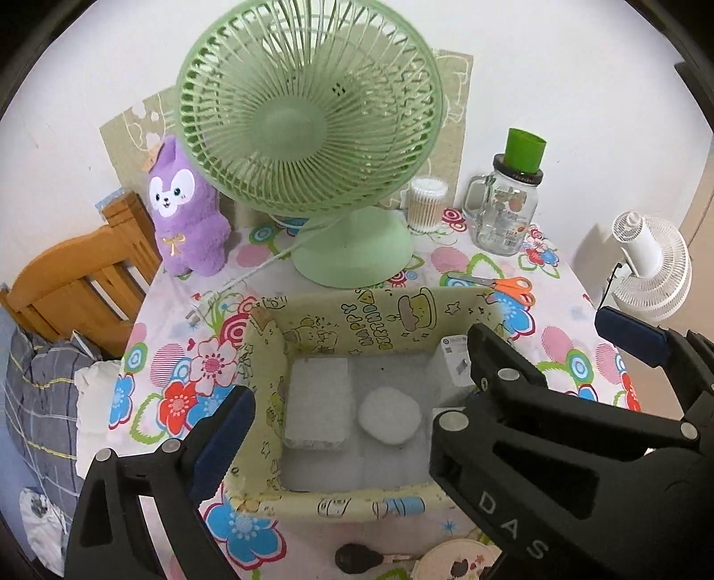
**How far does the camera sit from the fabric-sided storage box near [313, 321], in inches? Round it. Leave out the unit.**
9

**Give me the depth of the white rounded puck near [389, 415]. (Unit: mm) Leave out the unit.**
227

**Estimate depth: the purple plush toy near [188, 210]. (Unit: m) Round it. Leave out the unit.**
0.30

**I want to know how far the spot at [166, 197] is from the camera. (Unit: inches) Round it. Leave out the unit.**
11

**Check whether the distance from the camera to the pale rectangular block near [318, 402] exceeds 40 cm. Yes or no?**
no

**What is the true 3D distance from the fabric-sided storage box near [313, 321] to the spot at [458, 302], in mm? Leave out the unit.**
122

